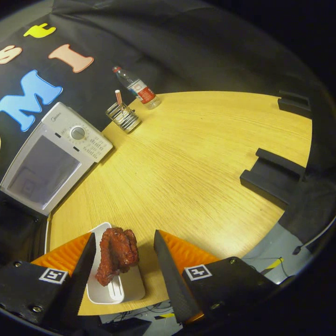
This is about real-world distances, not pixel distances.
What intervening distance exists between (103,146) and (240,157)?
354 millimetres

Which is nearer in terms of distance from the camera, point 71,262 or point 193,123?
point 71,262

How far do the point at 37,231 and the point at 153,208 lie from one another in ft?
1.335

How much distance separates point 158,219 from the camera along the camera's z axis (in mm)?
216

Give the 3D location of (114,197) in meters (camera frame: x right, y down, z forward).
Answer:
(-0.110, 0.072, 0.302)

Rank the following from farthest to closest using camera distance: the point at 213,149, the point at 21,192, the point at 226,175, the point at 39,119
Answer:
the point at 39,119 → the point at 21,192 → the point at 213,149 → the point at 226,175

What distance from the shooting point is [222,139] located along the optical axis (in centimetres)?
25.2

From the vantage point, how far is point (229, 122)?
266 millimetres

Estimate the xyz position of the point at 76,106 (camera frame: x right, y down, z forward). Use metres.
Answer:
(-0.467, -0.403, 0.662)

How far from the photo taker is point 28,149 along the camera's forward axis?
11.44 inches

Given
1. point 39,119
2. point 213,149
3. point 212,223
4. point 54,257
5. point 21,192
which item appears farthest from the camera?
point 39,119

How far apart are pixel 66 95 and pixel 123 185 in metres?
0.725

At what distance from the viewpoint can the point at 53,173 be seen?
370 mm

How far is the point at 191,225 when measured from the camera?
0.187 meters

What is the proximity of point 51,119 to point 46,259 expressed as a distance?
376mm

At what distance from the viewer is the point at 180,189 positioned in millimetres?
234

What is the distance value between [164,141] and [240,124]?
17.1cm

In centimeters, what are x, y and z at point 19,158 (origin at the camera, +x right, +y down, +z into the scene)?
(-41.5, -3.8, 28.2)

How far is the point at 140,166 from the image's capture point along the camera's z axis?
323mm

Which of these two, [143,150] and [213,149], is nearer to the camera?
[213,149]

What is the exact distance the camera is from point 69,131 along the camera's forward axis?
32.9 cm

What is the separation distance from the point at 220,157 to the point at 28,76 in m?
0.994
